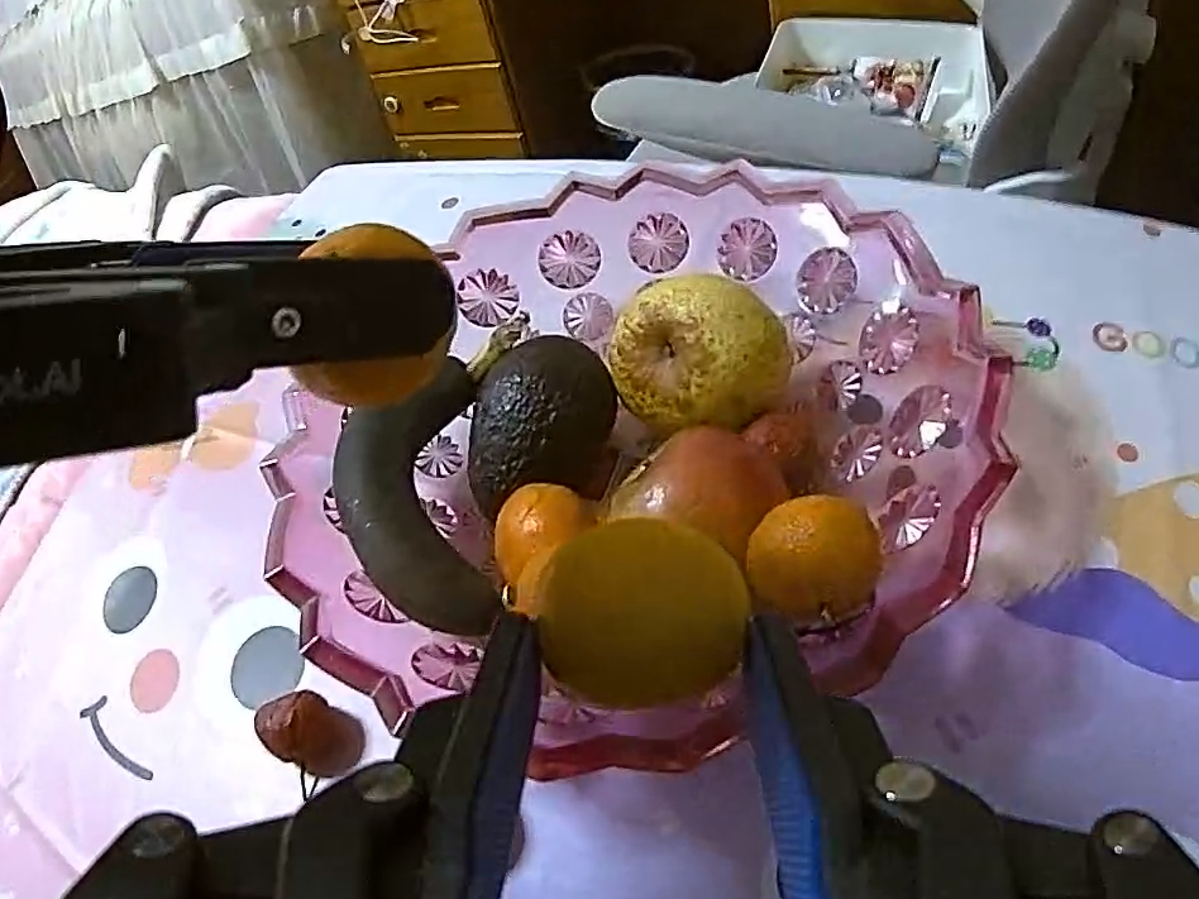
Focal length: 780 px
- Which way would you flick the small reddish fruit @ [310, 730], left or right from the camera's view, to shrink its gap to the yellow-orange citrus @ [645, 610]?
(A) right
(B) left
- (A) right
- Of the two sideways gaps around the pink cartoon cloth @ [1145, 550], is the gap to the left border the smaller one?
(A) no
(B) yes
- (A) no
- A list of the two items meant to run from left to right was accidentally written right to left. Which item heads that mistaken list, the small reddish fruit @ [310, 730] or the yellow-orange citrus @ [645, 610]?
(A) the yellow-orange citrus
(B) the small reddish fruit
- (A) the yellow-orange citrus
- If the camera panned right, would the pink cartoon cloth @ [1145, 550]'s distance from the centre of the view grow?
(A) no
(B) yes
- (A) no
